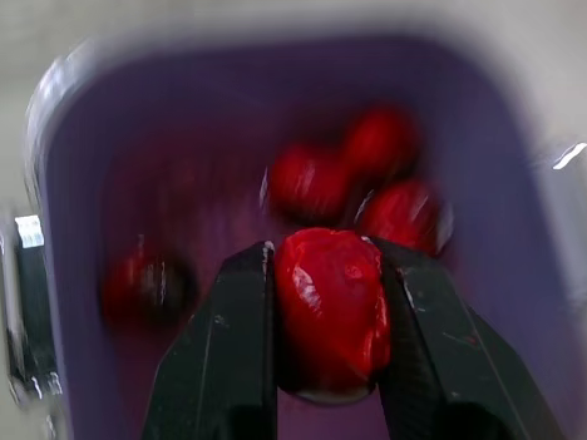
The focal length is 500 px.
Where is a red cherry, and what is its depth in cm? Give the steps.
Pixel: (334, 317)
Edges: (329, 230), (336, 399)
Apparent size = sqrt((336 - 329)^2 + (399 - 230)^2) = 169 px
Actual size: about 2.6 cm
Distance from the camera = focal length * actual size / apparent size = 500 * 2.6 / 169 = 7.7 cm
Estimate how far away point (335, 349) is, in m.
0.071
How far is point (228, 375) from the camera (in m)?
0.060
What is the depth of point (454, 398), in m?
0.057
